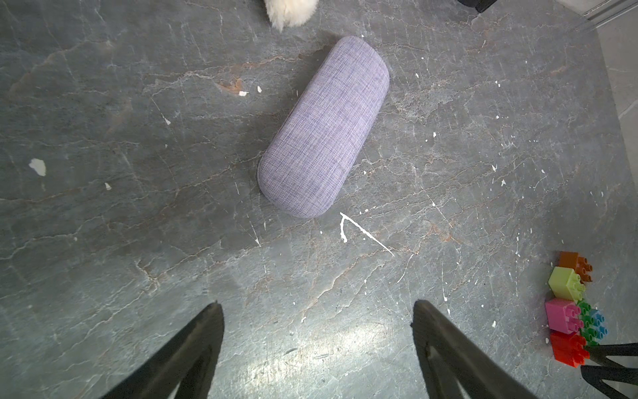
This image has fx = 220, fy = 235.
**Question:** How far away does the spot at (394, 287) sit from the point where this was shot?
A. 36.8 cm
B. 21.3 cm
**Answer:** B. 21.3 cm

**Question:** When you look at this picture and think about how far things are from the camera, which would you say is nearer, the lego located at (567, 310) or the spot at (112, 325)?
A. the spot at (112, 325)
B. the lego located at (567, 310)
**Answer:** A. the spot at (112, 325)

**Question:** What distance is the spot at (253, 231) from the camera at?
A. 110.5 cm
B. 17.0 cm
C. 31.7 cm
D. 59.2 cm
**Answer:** B. 17.0 cm

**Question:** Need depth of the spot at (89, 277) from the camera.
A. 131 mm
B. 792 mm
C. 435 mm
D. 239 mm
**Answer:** A. 131 mm

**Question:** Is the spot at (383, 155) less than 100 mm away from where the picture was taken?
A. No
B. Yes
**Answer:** A. No

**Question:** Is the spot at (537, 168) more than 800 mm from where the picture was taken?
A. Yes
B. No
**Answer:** B. No

